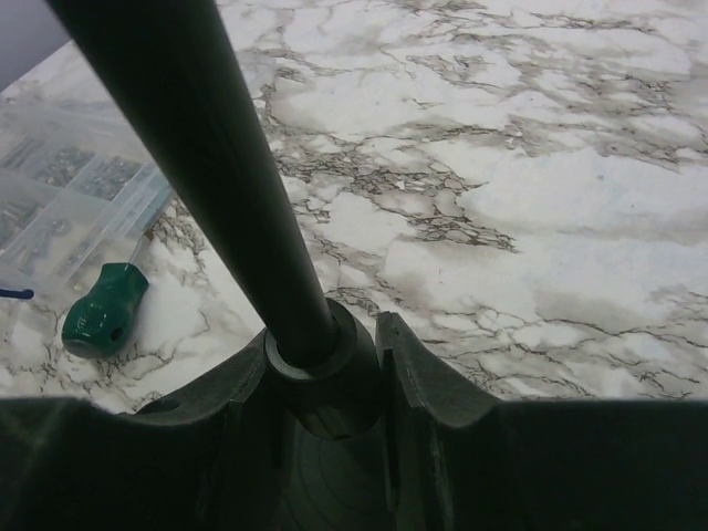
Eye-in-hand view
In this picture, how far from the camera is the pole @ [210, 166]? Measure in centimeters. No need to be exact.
5 cm
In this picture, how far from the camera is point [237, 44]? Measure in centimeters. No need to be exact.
44 cm
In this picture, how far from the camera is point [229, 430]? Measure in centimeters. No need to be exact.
7 cm
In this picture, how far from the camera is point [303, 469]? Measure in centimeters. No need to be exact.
20 cm
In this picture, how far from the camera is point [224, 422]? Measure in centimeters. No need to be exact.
7 cm
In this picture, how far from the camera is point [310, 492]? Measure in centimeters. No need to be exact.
20 cm
